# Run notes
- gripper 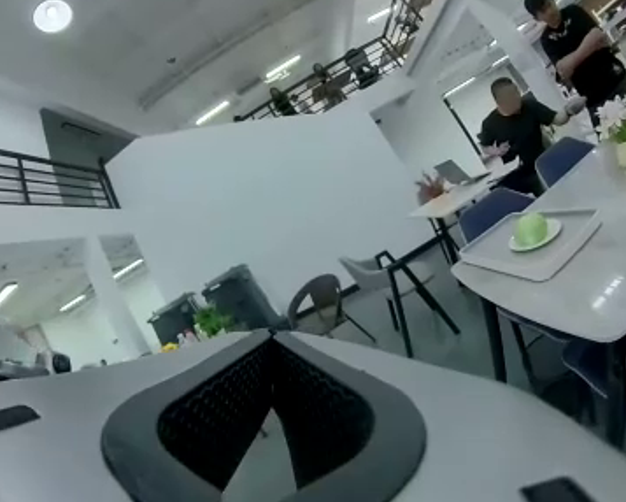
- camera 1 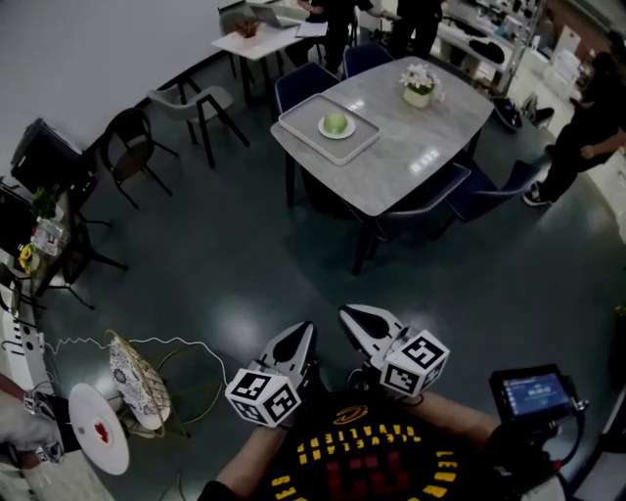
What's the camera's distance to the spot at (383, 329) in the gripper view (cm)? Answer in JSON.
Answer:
{"result_cm": 230}
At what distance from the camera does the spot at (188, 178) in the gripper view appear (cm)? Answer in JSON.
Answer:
{"result_cm": 324}
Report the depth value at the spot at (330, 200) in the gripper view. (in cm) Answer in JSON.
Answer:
{"result_cm": 329}
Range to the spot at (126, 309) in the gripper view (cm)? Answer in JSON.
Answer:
{"result_cm": 283}
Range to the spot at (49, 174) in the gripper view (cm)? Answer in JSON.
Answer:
{"result_cm": 235}
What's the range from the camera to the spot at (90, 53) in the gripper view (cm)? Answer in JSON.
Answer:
{"result_cm": 266}
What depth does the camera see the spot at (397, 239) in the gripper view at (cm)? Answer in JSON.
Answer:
{"result_cm": 337}
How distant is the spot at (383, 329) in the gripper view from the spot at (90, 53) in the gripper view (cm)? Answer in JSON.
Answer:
{"result_cm": 570}
